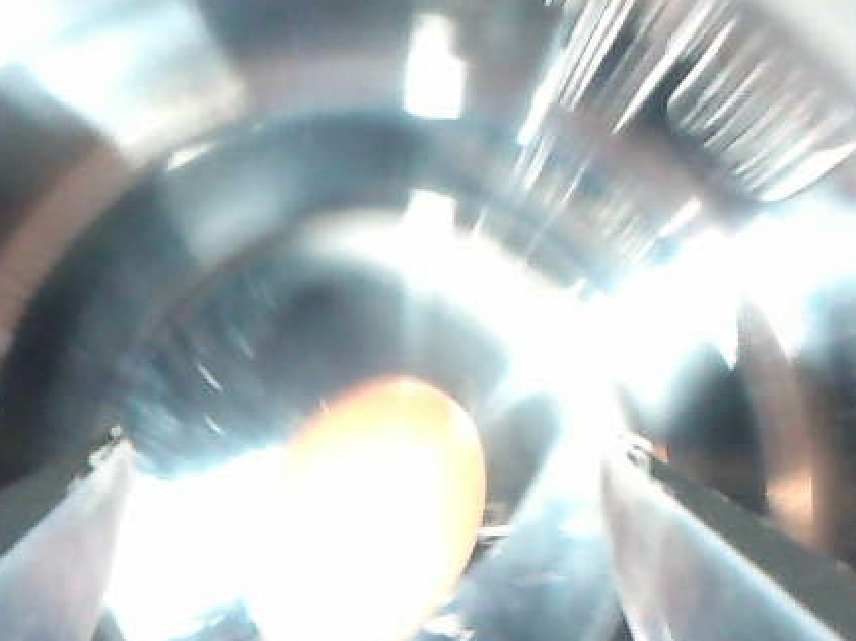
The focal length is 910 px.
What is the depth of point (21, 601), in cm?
8.3
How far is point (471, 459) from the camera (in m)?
0.237
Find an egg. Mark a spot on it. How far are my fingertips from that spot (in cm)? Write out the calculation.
Where the fingertips would meet: pixel (378, 455), depth ≈ 13.4 cm
Egg: pixel (343, 601), depth ≈ 22.3 cm
Forward = object depth - fingertip depth = 22.3 - 13.4 = 8.9 cm
Right of the fingertips ≈ -0.9 cm
Down from the fingertips ≈ 5.3 cm
Distance = sqrt(forward^2 + right^2 + down^2) = sqrt(8.9^2 + (-0.9)^2 + 5.3^2) = 10.4 cm
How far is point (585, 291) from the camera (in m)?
0.245
